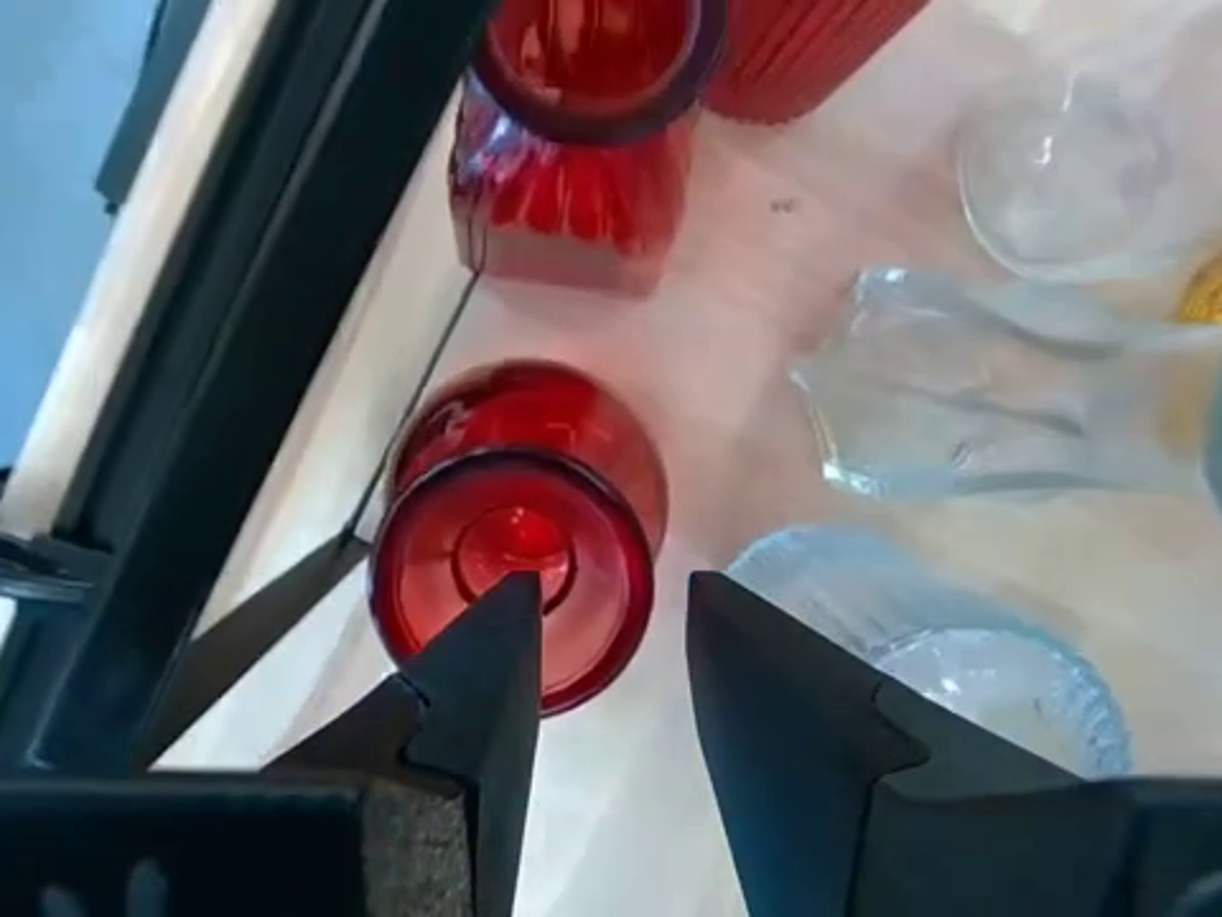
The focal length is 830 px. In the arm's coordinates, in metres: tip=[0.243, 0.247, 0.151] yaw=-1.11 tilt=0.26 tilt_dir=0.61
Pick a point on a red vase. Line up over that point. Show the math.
Red vase: at (530, 492)
Where the gripper would land: (622, 586)
Offset right in the picture ≈ -0.014 m
Offset up in the picture ≈ 0.015 m
Picture right, in the arm's axes = (cos(yaw), sin(yaw)) = (cos(-1.11), sin(-1.11)) = (0.445, -0.896)
Picture up, in the arm's axes = (-sin(yaw), cos(yaw)) = (0.896, 0.445)
Move = offset right · picture right + offset up · picture up = -0.014 · (0.445, -0.896) + 0.015 · (0.896, 0.445) = (0.007, 0.019) m
Goal = tip + move = (0.243, 0.247) + (0.007, 0.019) = (0.250, 0.266) m
Length of the move = √(0.007² + 0.019²) = 0.02025 m
Lined up before the move (within 0.02 m)? 0.02025 ≥ 0.02, so no
